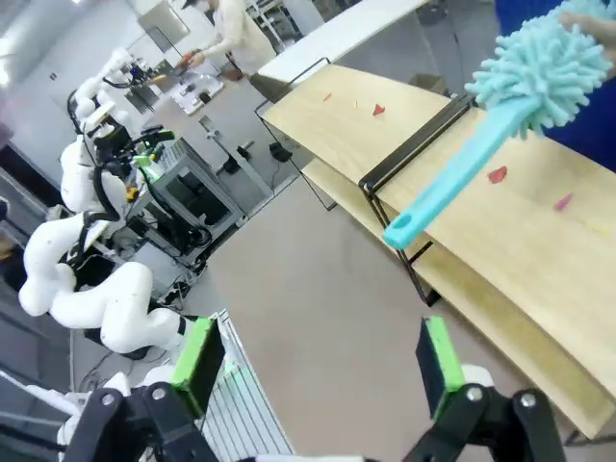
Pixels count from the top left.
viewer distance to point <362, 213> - 67 cm.
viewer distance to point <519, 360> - 38 cm.
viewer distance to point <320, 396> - 67 cm.
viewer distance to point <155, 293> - 248 cm.
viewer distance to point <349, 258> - 83 cm.
